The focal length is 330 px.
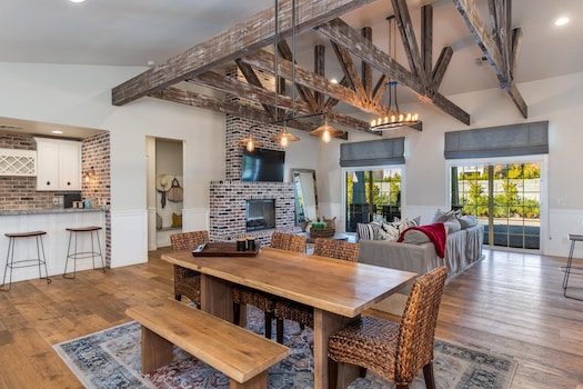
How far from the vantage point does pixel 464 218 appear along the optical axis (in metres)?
6.02

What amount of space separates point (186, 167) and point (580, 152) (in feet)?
24.8

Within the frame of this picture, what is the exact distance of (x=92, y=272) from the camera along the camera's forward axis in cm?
518

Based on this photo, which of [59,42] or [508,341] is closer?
[508,341]

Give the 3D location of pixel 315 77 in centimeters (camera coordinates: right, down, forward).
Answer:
(35, -175, 498)

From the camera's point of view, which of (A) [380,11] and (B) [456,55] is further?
(B) [456,55]

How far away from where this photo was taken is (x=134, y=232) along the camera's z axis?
18.9 ft

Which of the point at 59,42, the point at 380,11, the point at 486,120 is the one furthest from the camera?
the point at 486,120

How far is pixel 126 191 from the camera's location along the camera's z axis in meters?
5.61

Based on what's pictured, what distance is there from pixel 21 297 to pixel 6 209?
2330mm

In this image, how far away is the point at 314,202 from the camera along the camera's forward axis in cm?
977

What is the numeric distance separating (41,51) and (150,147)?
3.14 metres

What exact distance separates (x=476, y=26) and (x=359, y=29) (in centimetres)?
226

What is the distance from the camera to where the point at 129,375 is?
2.39 m

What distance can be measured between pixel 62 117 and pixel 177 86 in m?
2.19

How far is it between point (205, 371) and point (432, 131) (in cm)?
748

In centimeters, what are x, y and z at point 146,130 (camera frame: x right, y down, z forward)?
(-264, -116, 587)

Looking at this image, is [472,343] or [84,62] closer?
[472,343]

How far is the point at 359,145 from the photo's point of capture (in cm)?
931

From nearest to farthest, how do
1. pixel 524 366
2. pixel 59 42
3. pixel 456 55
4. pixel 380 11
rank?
pixel 524 366
pixel 59 42
pixel 380 11
pixel 456 55

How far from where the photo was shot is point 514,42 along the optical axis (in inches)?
216

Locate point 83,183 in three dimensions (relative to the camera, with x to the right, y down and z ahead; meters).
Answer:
(-3.88, -0.20, 5.99)

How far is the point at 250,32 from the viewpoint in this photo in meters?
3.29
